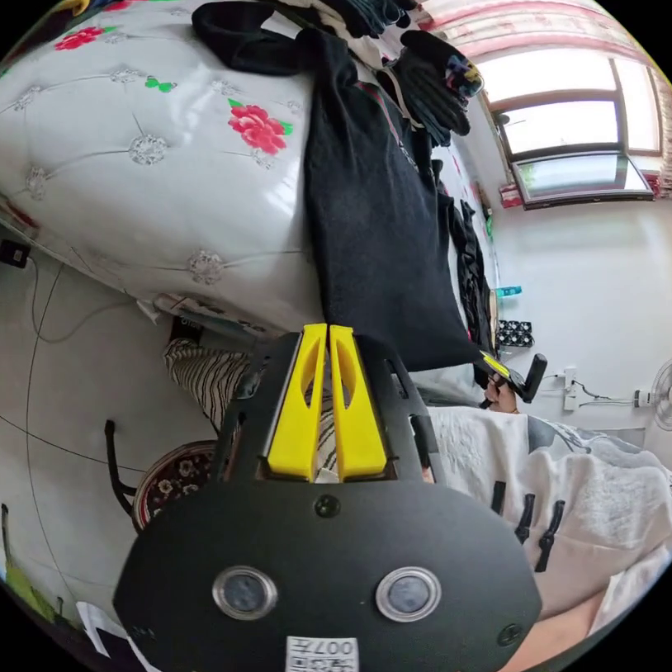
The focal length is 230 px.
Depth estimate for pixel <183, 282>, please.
0.159 metres

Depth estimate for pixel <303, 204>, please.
0.202 metres

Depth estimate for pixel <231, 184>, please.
0.150 metres

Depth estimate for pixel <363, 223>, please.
0.261 metres

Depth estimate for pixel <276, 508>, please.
0.046 metres

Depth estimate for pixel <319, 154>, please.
0.213 metres

